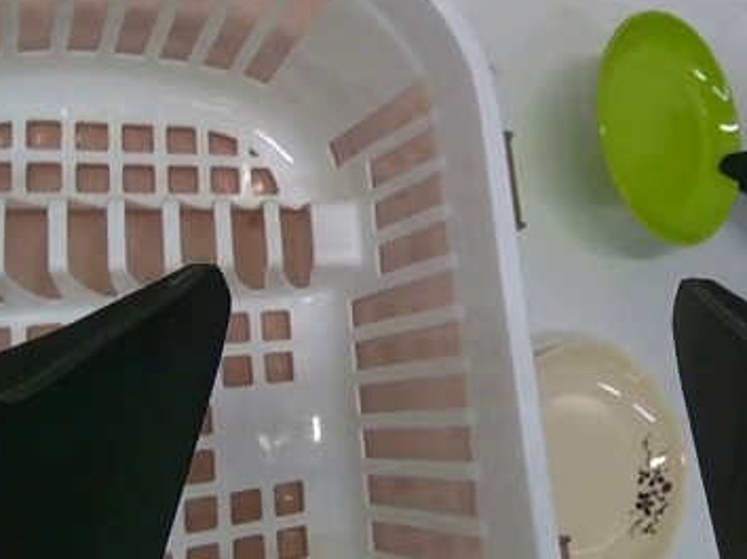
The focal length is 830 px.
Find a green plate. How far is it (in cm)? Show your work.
Location: (663, 93)
Opposite edges: (659, 14), (679, 243)
Size in pixels = √((679 - 659)² + (243 - 14)²) = 230 px
Physical size ≈ 15.6 cm
Depth = focal length · physical size / size in pixels = 830 · 15.6 / 230 = 56.3 cm
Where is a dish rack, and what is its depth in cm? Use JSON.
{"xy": [144, 70], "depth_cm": 42.2}
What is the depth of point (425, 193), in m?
0.379
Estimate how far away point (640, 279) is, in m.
0.584
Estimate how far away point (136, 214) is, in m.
0.382
